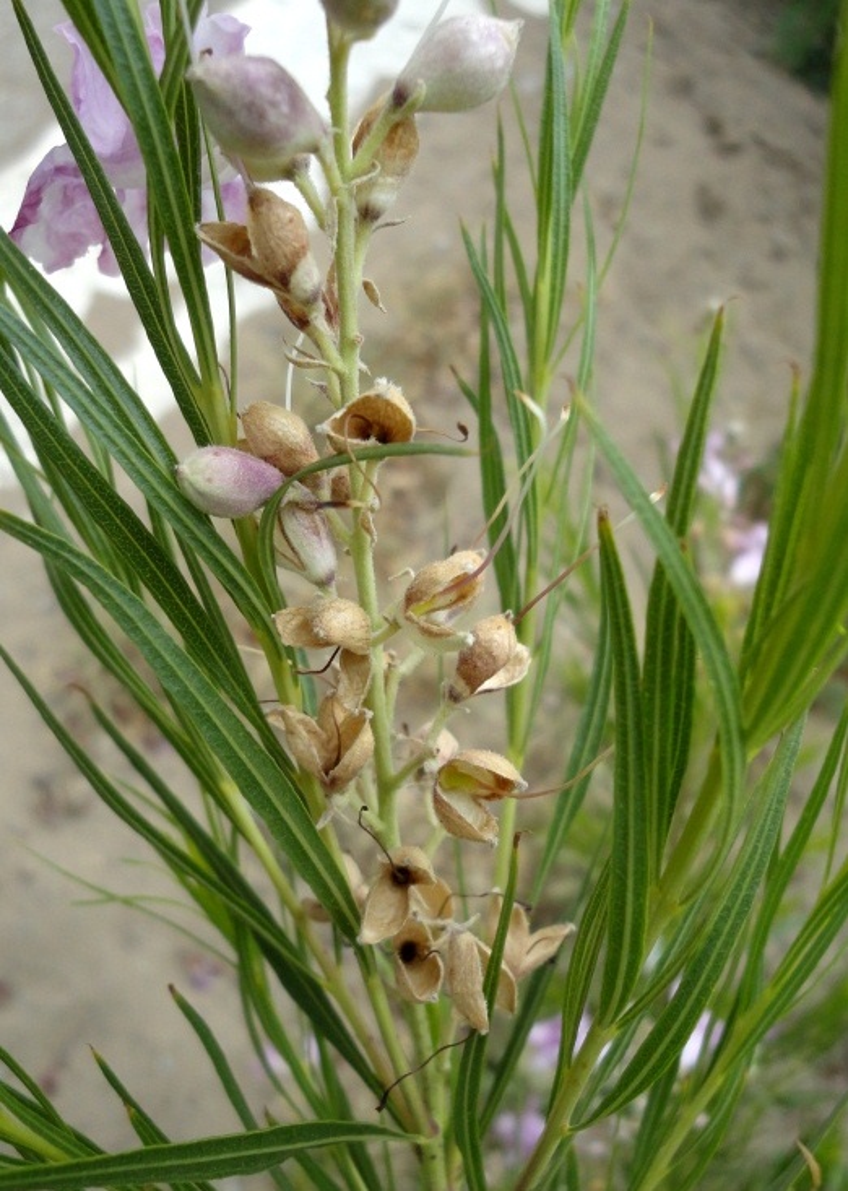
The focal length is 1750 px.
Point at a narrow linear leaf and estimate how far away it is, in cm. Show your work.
Position in the image: (623, 796)
Opposite edges: (603, 514), (623, 1006)
Size in the image = sqrt((623 - 603)^2 + (1006 - 514)^2) = 492 px
Physical size: about 5.4 cm
Distance = focal length * physical size / size in the image = 1750 * 5.4 / 492 = 19.2 cm
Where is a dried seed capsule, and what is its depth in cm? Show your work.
Position in the image: (385, 163)
Opposite edges: (372, 221), (385, 96)
Size in the image = sqrt((385 - 372)^2 + (221 - 96)^2) = 126 px
Physical size: about 1.4 cm
Distance = focal length * physical size / size in the image = 1750 * 1.4 / 126 = 19.4 cm
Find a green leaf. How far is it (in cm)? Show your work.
Position in the image: (673, 623)
Opposite edges: (658, 861), (722, 311)
Size in the image = sqrt((722 - 658)^2 + (861 - 311)^2) = 554 px
Physical size: about 5.9 cm
Distance = focal length * physical size / size in the image = 1750 * 5.9 / 554 = 18.6 cm
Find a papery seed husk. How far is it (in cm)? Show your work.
Position in the image: (306, 537)
Opposite edges: (291, 485), (322, 587)
Size in the image = sqrt((322 - 291)^2 + (587 - 485)^2) = 107 px
Physical size: about 1.3 cm
Distance = focal length * physical size / size in the image = 1750 * 1.3 / 107 = 21.3 cm
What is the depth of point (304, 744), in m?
0.213
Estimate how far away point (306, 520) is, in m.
0.208
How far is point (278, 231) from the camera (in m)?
0.194
